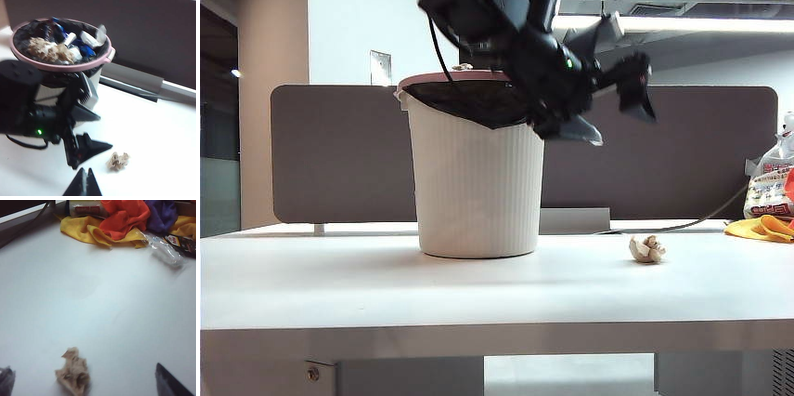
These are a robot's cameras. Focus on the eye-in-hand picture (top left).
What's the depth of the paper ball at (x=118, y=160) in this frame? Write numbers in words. Five hundred nine millimetres
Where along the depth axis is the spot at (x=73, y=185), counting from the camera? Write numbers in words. Eighty-three millimetres
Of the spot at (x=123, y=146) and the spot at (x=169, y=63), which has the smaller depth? The spot at (x=123, y=146)
